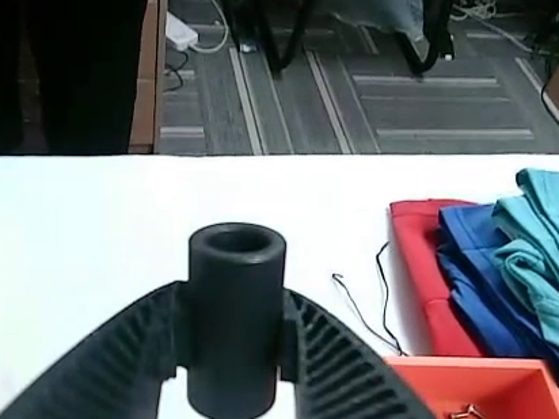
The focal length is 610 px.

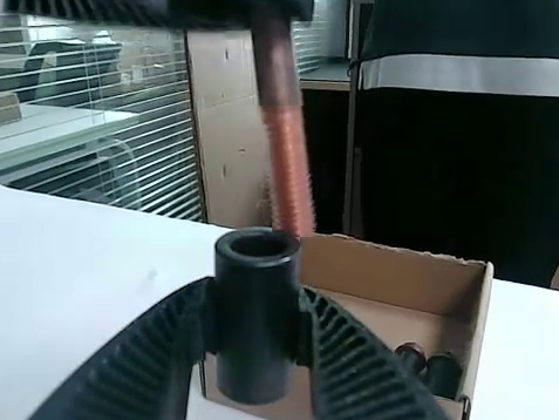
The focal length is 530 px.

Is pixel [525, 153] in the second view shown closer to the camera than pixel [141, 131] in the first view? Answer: yes
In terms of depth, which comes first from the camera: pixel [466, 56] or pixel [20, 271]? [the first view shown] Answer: pixel [20, 271]
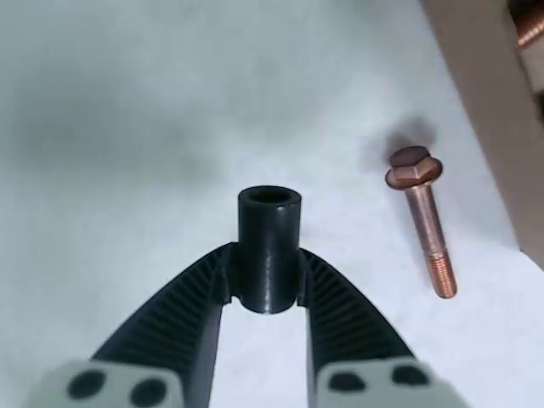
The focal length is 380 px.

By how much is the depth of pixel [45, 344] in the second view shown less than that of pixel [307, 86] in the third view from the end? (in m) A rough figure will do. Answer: 1.2 metres
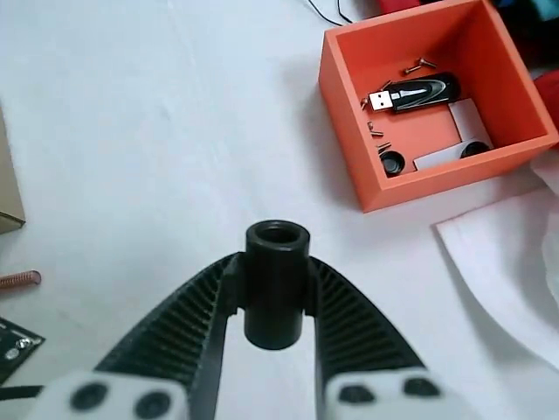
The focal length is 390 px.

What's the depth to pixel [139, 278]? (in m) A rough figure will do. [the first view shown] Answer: 0.4 metres
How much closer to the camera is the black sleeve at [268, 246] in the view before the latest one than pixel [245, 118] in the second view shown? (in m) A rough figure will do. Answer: 1.2 metres
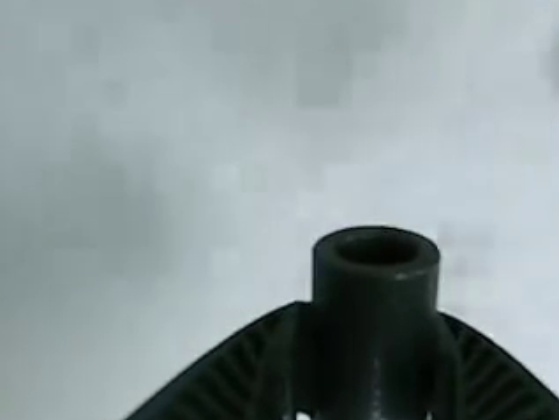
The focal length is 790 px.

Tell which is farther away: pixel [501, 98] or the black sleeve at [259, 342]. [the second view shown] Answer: pixel [501, 98]
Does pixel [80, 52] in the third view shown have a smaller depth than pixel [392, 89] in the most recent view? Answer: yes
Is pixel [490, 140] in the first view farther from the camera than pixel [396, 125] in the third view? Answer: yes
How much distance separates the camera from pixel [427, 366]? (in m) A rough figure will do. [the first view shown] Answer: 0.3 metres
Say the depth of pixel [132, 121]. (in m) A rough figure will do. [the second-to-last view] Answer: 0.3 metres
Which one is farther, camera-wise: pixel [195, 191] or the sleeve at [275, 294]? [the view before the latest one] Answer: pixel [195, 191]
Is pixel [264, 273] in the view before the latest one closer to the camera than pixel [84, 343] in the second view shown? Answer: yes
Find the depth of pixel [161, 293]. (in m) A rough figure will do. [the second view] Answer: 0.4 metres
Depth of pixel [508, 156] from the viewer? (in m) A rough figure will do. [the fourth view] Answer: 0.2 metres
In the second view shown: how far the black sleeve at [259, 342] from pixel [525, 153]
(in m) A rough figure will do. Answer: 0.8 metres
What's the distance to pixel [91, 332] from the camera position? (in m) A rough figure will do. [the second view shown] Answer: 0.4 metres
